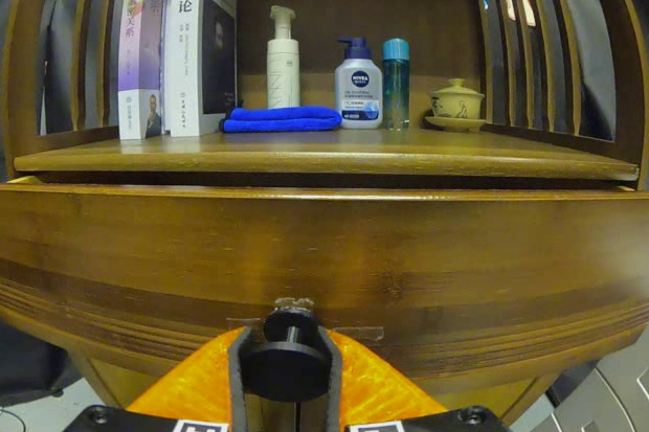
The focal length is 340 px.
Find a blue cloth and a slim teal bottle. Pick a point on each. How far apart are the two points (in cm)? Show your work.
Blue cloth: pixel (310, 117), depth ≈ 37.6 cm
Slim teal bottle: pixel (394, 46), depth ≈ 38.7 cm
Gap in the image plane ≈ 16.3 cm
Depth gap = 38.7 - 37.6 = 1.1 cm
Straight-line distance = sqrt(gap in the image plane^2 + depth gap^2) = sqrt(16.3^2 + 1.1^2) = 16.3 cm
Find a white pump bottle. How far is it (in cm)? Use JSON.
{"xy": [282, 49], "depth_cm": 39.9}
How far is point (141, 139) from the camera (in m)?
0.346
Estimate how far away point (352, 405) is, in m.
0.082
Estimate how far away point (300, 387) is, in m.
0.111
